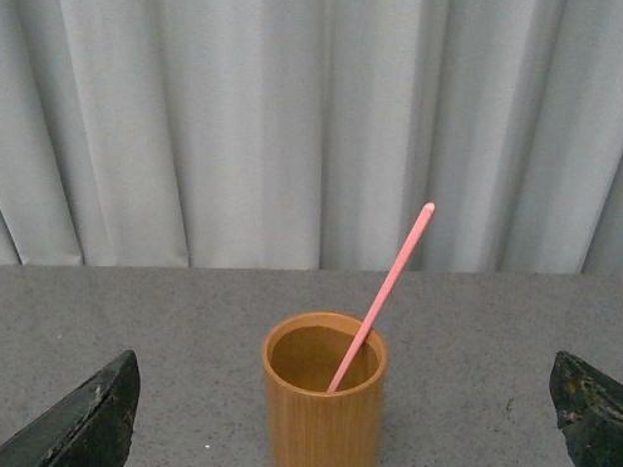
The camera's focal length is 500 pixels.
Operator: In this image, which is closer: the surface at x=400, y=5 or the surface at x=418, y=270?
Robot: the surface at x=400, y=5
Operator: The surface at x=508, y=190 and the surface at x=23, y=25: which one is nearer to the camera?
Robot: the surface at x=23, y=25
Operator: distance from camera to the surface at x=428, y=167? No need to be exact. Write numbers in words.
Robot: sixty-four centimetres
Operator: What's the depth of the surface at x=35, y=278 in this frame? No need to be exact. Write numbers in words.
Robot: sixty-one centimetres
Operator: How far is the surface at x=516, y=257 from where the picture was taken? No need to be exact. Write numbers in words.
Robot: seventy centimetres
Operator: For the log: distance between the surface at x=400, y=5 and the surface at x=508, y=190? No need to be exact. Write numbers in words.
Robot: twenty-six centimetres
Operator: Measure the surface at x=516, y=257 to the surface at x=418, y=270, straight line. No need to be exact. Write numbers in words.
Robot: fourteen centimetres
